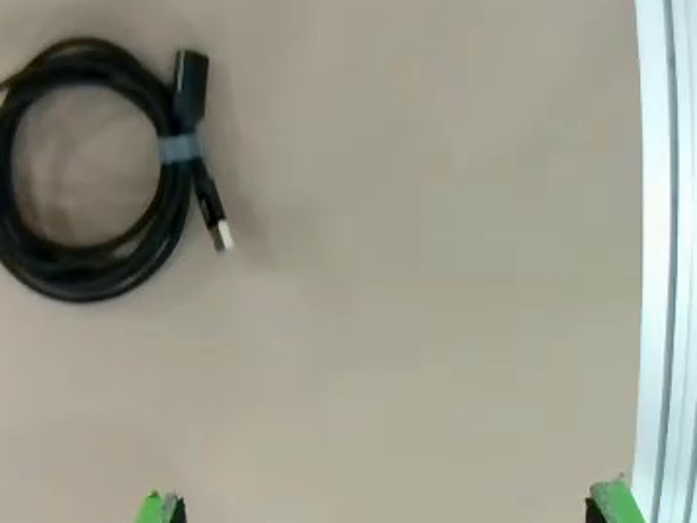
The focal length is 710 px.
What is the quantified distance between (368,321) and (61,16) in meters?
0.222

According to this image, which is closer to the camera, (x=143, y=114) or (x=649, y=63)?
(x=143, y=114)

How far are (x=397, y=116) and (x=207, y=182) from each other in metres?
0.094

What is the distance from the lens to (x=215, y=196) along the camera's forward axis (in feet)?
1.077

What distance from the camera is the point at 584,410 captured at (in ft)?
1.156

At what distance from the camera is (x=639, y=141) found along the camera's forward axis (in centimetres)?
32.5

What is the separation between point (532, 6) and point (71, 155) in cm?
23.8

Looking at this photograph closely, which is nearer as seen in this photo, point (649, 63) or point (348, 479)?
point (348, 479)

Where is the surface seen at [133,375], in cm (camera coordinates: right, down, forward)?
(-11.5, 5.9, 36.2)

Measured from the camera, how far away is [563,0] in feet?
1.033

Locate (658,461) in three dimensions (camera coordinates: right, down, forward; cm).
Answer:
(24.7, 15.7, 51.1)

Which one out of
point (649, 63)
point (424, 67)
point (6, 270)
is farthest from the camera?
point (649, 63)

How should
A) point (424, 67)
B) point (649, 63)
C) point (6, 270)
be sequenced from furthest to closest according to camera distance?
1. point (649, 63)
2. point (6, 270)
3. point (424, 67)

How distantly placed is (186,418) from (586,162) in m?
0.244

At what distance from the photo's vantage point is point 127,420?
367mm

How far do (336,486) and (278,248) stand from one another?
0.132m

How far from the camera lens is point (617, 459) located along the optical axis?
35.7cm

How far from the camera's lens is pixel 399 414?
1.175 feet

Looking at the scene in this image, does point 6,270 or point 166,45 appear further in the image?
point 6,270

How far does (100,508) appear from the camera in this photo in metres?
0.380

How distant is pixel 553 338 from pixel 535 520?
0.350 feet

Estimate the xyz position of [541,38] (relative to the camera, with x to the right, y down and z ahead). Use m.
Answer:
(0.091, -0.108, 0.319)

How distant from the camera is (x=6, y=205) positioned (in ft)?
1.099
